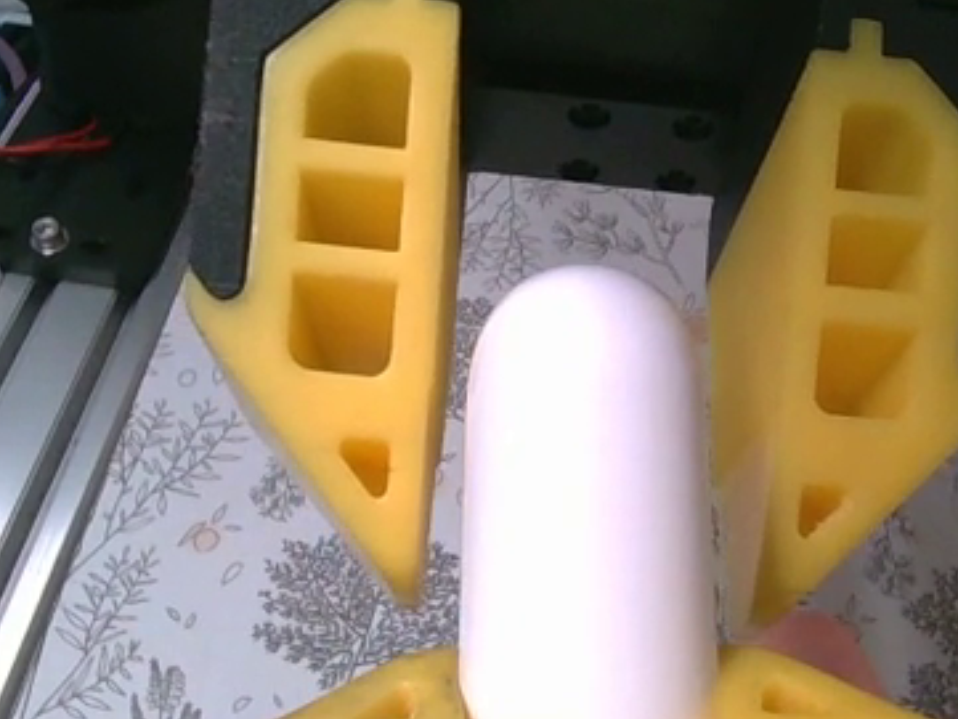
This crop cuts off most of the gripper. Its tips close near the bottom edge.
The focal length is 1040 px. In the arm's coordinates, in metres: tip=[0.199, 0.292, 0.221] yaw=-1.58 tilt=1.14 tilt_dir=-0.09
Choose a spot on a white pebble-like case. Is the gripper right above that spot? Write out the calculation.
White pebble-like case: pixel (590, 632)
Spot straight below the gripper: (583, 709)
Error right in the picture ≈ -0.003 m
Error up in the picture ≈ -0.001 m
Picture right, in the arm's axes = (cos(yaw), sin(yaw)) = (cos(-1.58), sin(-1.58)) = (-0.009, -1.000)
Picture up, in the arm's axes = (-sin(yaw), cos(yaw)) = (1.000, -0.009)
Move = error right × picture right + error up × picture up = -0.003 × (-0.009, -1.000) + (-0.001) × (1.000, -0.009) = (-0.001, 0.003) m
Goal = tip + move = (0.199, 0.292) + (-0.001, 0.003) = (0.198, 0.295) m
Distance to move = √((-0.001)² + 0.003²) = 0.003 m
Lined up (within 0.02 m)? 0.003 < 0.02, so yes
